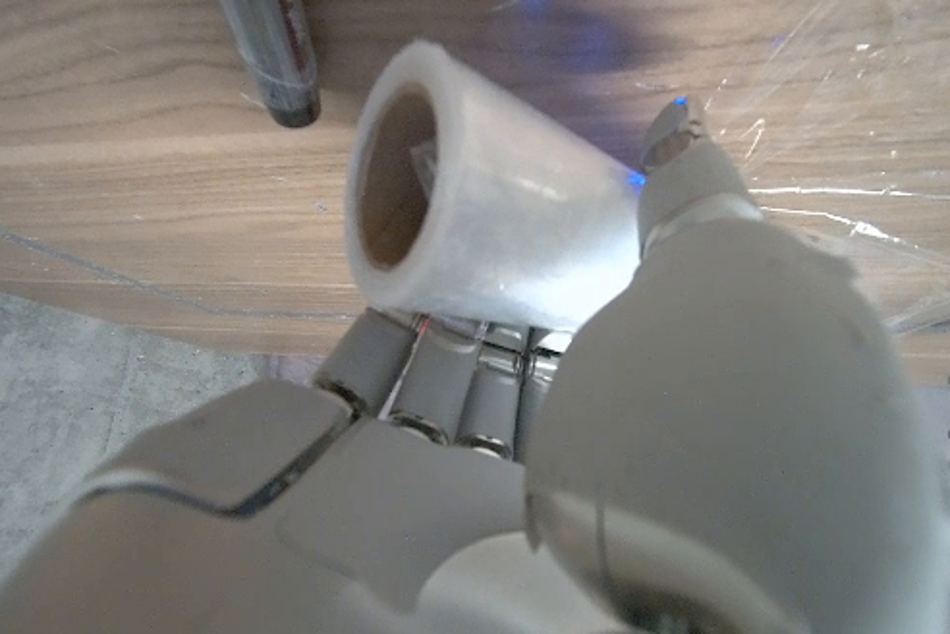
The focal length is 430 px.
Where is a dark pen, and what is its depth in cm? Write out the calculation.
Position in the image: (271, 45)
Edge pixels: (243, 62), (312, 44)
Span in the image = √((312 − 243)² + (62 − 44)²) = 71 px
True span ≈ 2.0 cm
Depth = focal length × true span ÷ span in the image = 430 × 2.0 ÷ 71 = 12.1 cm
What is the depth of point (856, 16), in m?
0.119
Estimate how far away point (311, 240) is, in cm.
28.5
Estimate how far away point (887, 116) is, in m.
0.152
